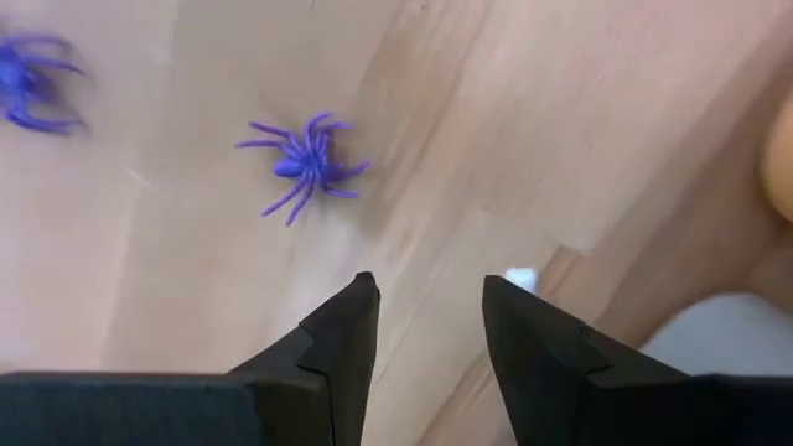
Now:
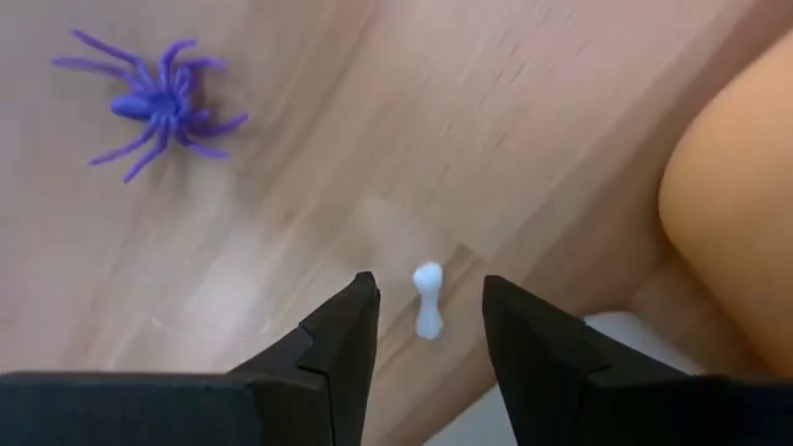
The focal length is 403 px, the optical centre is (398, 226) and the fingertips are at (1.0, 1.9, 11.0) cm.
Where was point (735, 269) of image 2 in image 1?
out of view
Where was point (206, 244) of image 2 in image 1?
[344, 266]
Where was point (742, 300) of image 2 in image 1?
out of view
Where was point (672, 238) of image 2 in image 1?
[784, 214]
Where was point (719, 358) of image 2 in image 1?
out of view
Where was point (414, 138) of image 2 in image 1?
[508, 155]
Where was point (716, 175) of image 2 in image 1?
out of view
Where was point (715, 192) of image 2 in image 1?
out of view
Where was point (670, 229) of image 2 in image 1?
[782, 205]
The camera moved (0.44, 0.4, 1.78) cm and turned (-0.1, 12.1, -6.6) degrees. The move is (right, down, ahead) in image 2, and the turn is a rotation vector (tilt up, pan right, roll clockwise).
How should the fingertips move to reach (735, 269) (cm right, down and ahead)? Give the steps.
In image 1: out of view, so can't triangulate
Depth by eye: about 9.3 cm
Right of the camera = (x - centre x) * depth / focal length = (735 - 398) * 9.3 / 403 = 7.8 cm
Down from the camera = (y - centre y) * depth / focal length = (269 - 226) * 9.3 / 403 = 1.0 cm
Offset = (right, down, depth) - fingertips = (7.8, 1.0, 9.3) - (1.0, 1.9, 11.0) = (6.8, -0.9, -1.7) cm
If I closed now, would that point be between the fingertips? no
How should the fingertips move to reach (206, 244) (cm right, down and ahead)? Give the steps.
In image 1: (344, 266)
Lens distortion: small
Without the rotation = (344, 266) rotated by (0.1, -12.1, 6.6) degrees = (249, 256)
Disparity in x = 249 - 206 = 43 px
Pixels from centre = 249 - 398 = -149 px
Depth = (focal length * move right - pixels from centre * move ahead) / disparity = (403 * 0.44 - (-149) * 1.78) / 43 = (177.32 - (-265.22)) / 43 = 442.54 / 43 = 10.3 cm
Right of the camera = (x - centre x) * depth / focal length = (206 - 398) * 10.3 / 403 = -4.9 cm
Down from the camera = (y - centre y) * depth / focal length = (244 - 226) * 10.3 / 403 = 0.5 cm
Offset = (right, down, depth) - fingertips = (-4.9, 0.5, 10.3) - (1.0, 1.9, 11.0) = (-5.9, -1.4, -0.7) cm
If I closed now, would that point be between the fingertips? no
